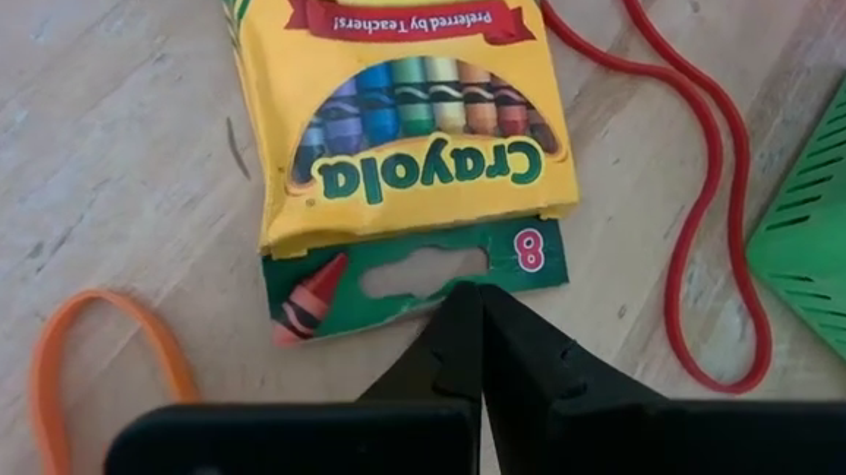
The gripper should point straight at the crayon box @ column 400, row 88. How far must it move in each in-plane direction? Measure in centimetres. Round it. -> 2 cm to the left and 5 cm up, then it's aligned.
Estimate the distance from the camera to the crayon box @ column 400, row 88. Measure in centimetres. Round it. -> Roughly 10 cm from the viewpoint.
